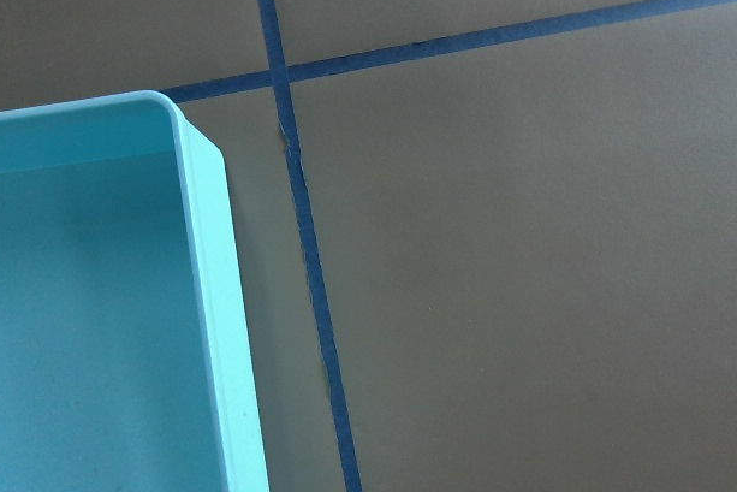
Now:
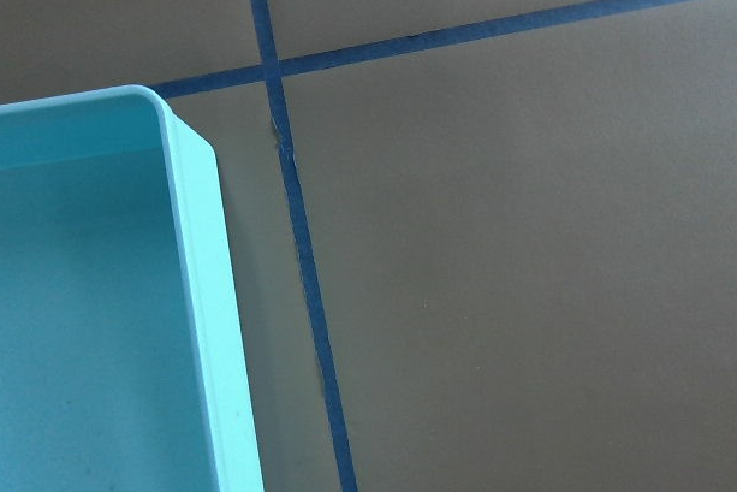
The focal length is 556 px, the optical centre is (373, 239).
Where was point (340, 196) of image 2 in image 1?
[346, 200]
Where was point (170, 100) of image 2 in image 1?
[180, 105]
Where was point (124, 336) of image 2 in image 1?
[132, 337]
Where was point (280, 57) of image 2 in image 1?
[288, 63]
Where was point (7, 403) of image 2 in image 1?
[16, 403]
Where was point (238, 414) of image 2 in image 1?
[245, 414]
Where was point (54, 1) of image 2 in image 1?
[66, 7]
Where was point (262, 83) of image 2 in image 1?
[270, 89]
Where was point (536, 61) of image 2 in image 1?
[540, 68]
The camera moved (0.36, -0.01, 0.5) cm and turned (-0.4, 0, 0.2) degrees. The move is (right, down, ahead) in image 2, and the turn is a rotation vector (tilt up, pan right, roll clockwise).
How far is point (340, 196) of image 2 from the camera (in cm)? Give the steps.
In image 1: (346, 200)
Lens distortion: small
With the camera's turn undone = (346, 200) rotated by (0.4, 0, -0.2) degrees = (346, 196)
Disparity in x = 346 − 340 = 6 px, too small to triangulate
Depth by eye ≈ 34.8 cm
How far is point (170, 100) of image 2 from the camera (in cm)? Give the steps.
In image 1: (180, 105)
Lens distortion: small
With the camera's turn undone = (180, 105) rotated by (0.4, 0, -0.2) degrees = (179, 102)
Disparity in x = 179 − 170 = 9 px, too small to triangulate
Depth by eye ≈ 34.6 cm
